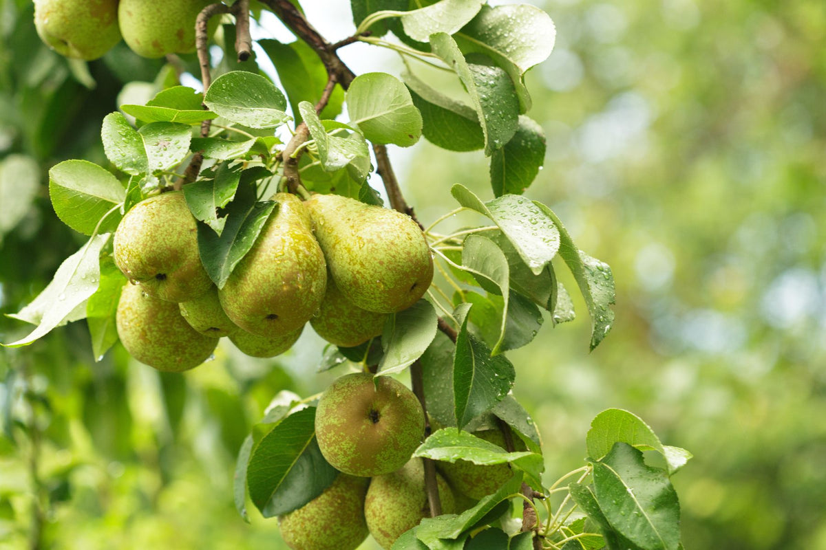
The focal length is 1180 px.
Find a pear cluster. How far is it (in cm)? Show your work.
Location: (268, 282)
Edge pixels: (121, 293), (431, 263)
Apparent span = sqrt((431 - 121)^2 + (293 - 263)^2) = 311 px
True span: about 18.6 cm
Distance = focal length * true span / apparent span = 1180 * 18.6 / 311 = 70.6 cm
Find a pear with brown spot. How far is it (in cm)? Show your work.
Location: (372, 252)
Edge pixels: (313, 196), (420, 297)
Apparent span = sqrt((420 - 313)^2 + (297 - 196)^2) = 147 px
True span: about 8.8 cm
Distance = focal length * true span / apparent span = 1180 * 8.8 / 147 = 70.6 cm
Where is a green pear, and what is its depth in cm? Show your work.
Location: (277, 276)
Edge pixels: (256, 335), (302, 203)
Apparent span = sqrt((302 - 256)^2 + (335 - 203)^2) = 140 px
True span: about 8.1 cm
Distance = focal length * true span / apparent span = 1180 * 8.1 / 140 = 68.3 cm
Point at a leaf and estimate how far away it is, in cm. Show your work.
Location: (587, 281)
Edge pixels: (537, 202), (610, 329)
Apparent span = sqrt((610 - 537)^2 + (329 - 202)^2) = 146 px
True span: about 8.8 cm
Distance = focal length * true span / apparent span = 1180 * 8.8 / 146 = 71.1 cm
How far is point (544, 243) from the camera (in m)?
0.678
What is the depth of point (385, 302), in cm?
70.9
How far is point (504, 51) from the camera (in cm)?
82.0
